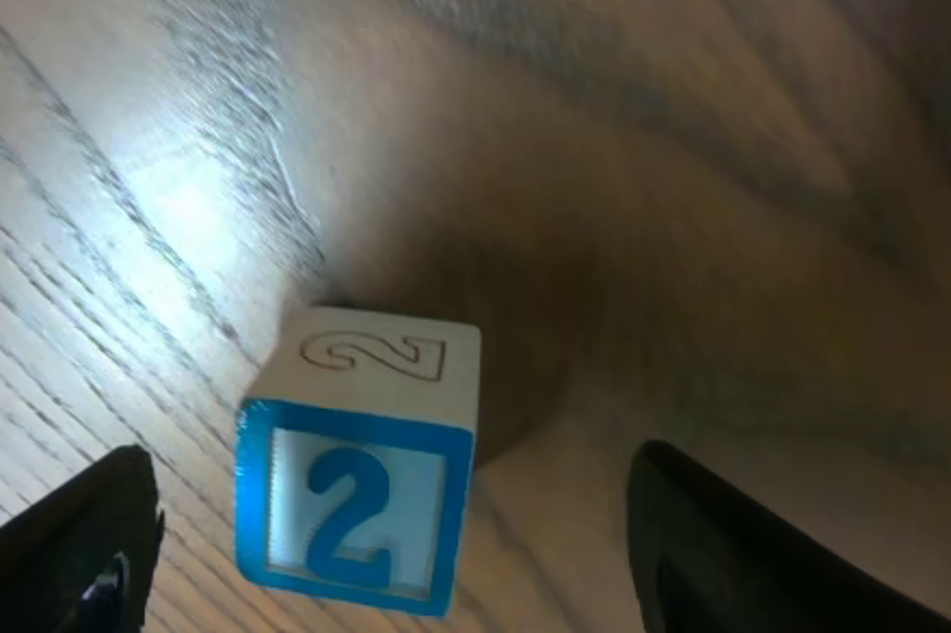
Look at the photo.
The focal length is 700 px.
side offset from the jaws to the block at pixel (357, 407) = left 3 millimetres
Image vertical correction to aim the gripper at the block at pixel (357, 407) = up
